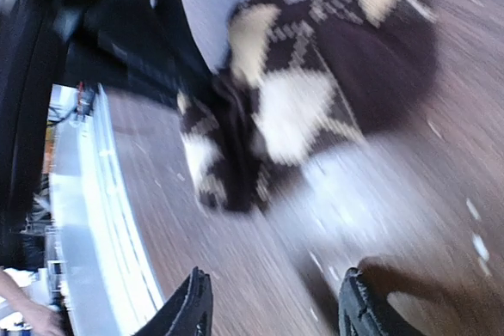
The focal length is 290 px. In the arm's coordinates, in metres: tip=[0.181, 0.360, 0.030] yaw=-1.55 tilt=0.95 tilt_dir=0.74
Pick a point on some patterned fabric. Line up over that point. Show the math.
Patterned fabric: at (331, 60)
Going straight down, the gripper lands at: (308, 273)
Gap right in the picture ≈ 0.017 m
Gap up in the picture ≈ 0.085 m
Picture right, in the arm's axes = (cos(yaw), sin(yaw)) = (cos(-1.55), sin(-1.55)) = (0.021, -1.000)
Picture up, in the arm's axes = (-sin(yaw), cos(yaw)) = (1.000, 0.021)
Move = gap right · picture right + gap up · picture up = 0.017 · (0.021, -1.000) + 0.085 · (1.000, 0.021) = (0.085, -0.015) m
New position = tip + move = (0.181, 0.360) + (0.085, -0.015) = (0.266, 0.345) m
Length of the move = √(0.085² + (-0.015)²) = 0.086 m
Lined up to begin with (within 0.02 m)? 0.086 ≥ 0.02, so no
